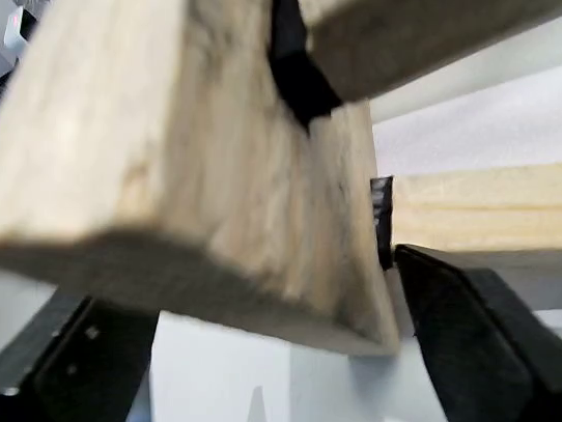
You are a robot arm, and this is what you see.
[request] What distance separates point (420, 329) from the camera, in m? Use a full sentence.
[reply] Seen from the camera, point (420, 329) lies at a depth of 0.08 metres.
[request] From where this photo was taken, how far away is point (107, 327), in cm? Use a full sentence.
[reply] In this image, the depth of point (107, 327) is roughly 6 centimetres.
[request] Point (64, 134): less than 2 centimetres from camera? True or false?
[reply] false
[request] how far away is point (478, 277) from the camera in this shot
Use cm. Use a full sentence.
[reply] The estimated depth of point (478, 277) from the camera is 6 centimetres.
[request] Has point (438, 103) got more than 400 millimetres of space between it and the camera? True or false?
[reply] false
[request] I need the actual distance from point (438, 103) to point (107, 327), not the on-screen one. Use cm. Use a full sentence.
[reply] The estimated distance from point (107, 327) to point (438, 103) is 19 centimetres.
